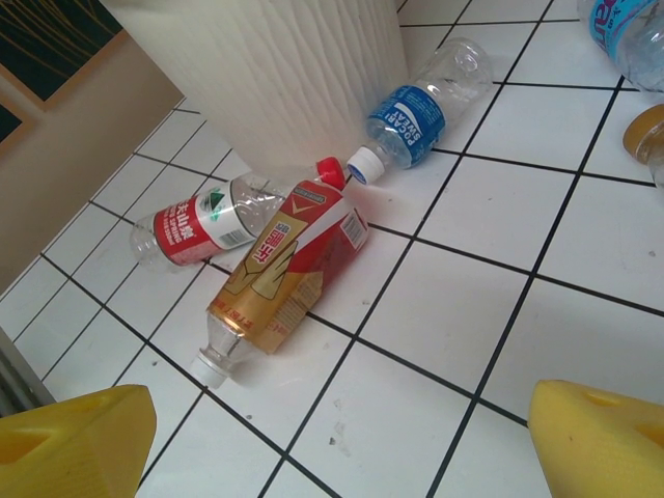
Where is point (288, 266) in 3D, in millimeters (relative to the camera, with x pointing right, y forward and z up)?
(-33, 313, -10)

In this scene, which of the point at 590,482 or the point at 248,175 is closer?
the point at 590,482

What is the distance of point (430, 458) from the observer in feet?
0.852

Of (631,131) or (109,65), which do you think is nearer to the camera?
(631,131)

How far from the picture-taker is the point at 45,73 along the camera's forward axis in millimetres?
594

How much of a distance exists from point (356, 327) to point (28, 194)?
1.898 feet

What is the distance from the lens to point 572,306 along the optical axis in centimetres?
27.6

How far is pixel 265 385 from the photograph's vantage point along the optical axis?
33.3 centimetres

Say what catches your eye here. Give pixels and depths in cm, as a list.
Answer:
- orange-and-red labelled bottle (280, 276): 31.1 cm
- blue-labelled bottle (420, 109): 35.6 cm
- bin wall (270, 73): 32.9 cm
- red-labelled bottle (202, 223): 38.7 cm

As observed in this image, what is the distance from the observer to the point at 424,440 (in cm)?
26.6

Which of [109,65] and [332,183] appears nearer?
[332,183]

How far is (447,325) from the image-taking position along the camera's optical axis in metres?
0.302

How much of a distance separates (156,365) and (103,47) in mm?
538

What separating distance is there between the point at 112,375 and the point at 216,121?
27.2 cm

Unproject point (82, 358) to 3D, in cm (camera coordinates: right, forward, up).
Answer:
(-26.6, 43.4, -11.2)

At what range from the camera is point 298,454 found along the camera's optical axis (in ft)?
0.959

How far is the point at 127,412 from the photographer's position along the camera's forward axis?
8.2cm

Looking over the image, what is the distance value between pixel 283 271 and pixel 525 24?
393mm
